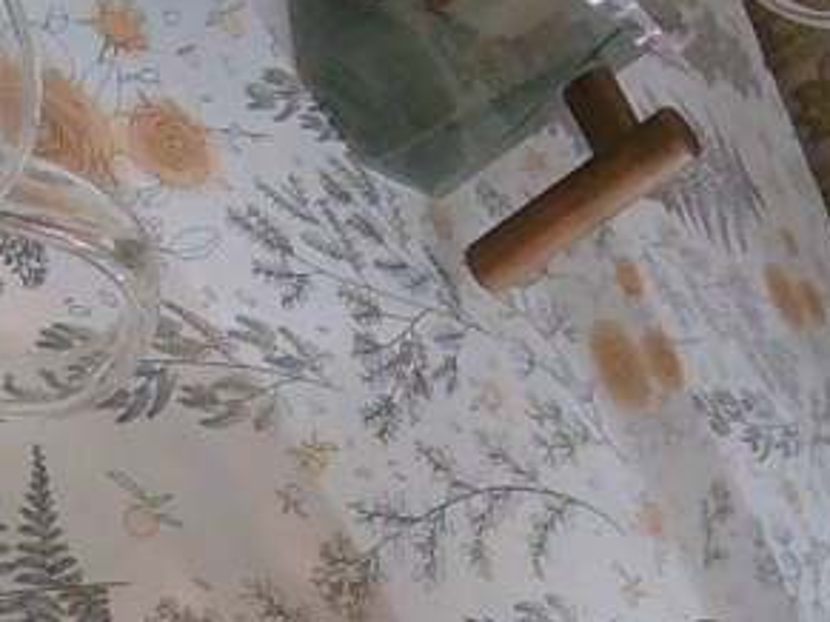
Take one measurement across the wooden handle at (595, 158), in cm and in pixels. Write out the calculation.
Physical size: about 7.5 cm
Opposite edges: (469, 251), (665, 108)
Size in pixels = sqrt((665 - 469)^2 + (251 - 108)^2) = 243 px
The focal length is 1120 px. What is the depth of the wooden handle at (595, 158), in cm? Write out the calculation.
Distance = focal length * physical size / size in pixels = 1120 * 7.5 / 243 = 34.6 cm
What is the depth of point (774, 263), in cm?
62.2
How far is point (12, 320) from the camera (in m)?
0.26
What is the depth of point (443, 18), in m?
0.34
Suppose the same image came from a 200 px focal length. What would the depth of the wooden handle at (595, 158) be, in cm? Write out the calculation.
Distance = focal length * physical size / size in pixels = 200 * 7.5 / 243 = 6.2 cm
